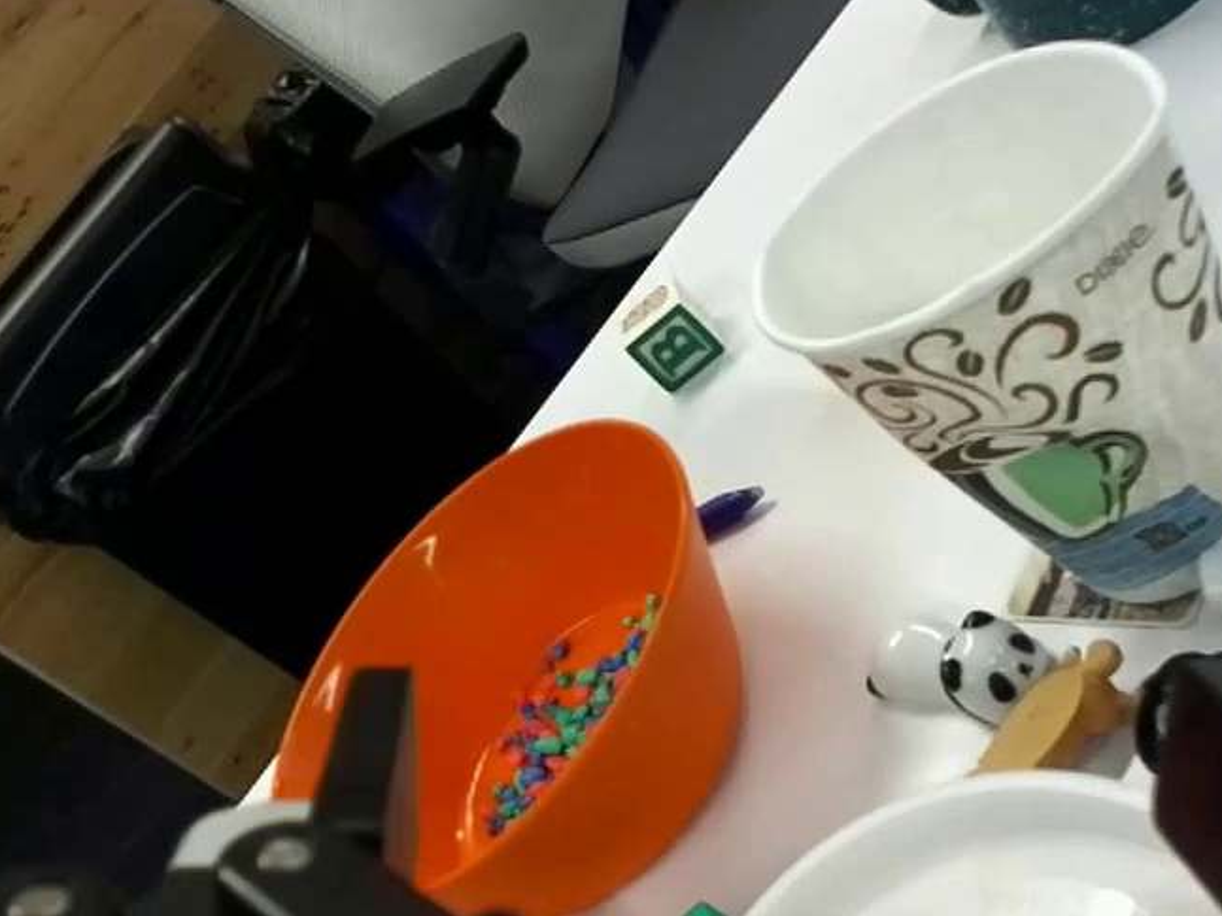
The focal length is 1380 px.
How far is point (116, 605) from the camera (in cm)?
200.3
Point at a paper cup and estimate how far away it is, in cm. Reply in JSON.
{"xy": [990, 286], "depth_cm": 26.6}
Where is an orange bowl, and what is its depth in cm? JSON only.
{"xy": [563, 535], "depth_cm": 48.3}
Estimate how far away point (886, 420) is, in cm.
32.3
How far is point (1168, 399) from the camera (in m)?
0.288
